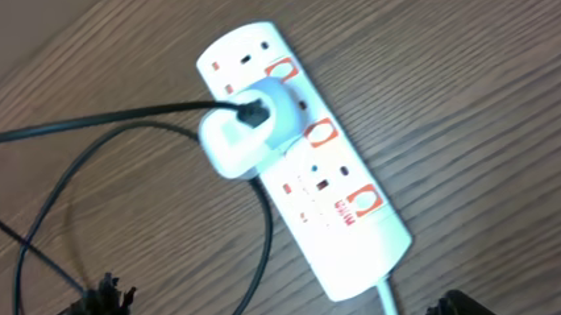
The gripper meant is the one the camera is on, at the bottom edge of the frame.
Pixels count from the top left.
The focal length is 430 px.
jaw tips to the white plug at (242, 146) forward along the gripper's axis	0.182 m.
the white plug at (242, 146) lateral displacement from the jaws	0.031 m left.
